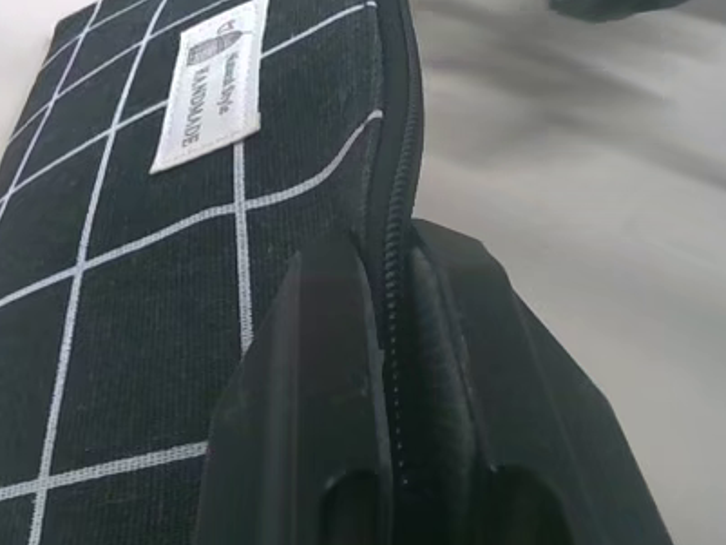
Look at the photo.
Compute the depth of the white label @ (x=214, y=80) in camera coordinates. Approximately 15.8 cm
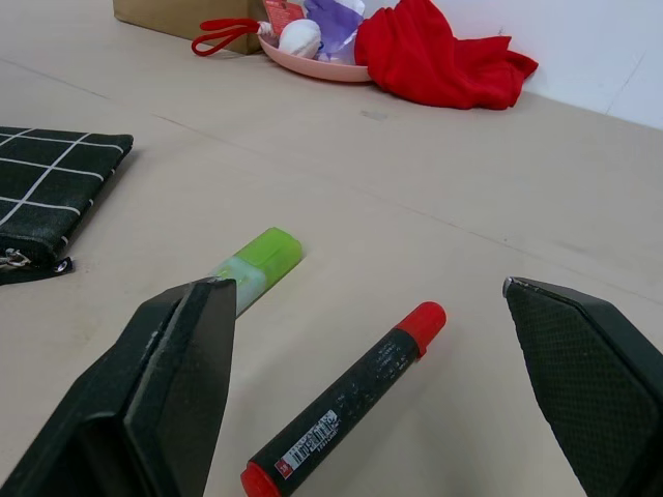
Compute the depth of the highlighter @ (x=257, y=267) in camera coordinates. Approximately 21.0 cm
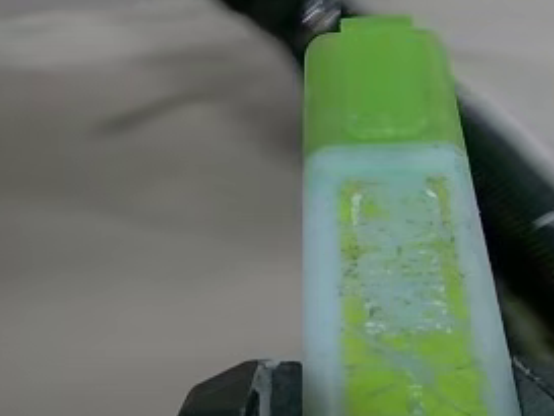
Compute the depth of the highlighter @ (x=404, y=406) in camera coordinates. Approximately 8.2 cm
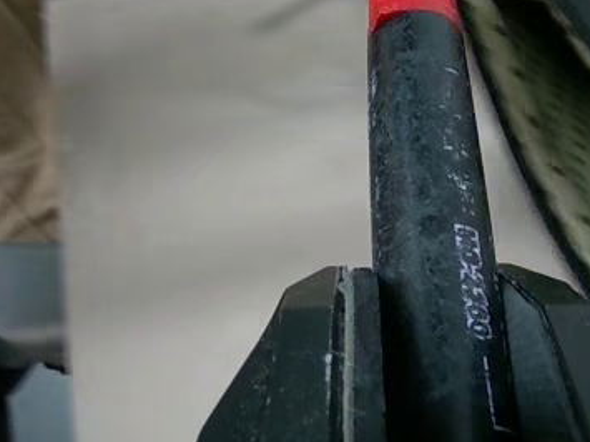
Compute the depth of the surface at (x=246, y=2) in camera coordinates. Approximately 31.9 cm
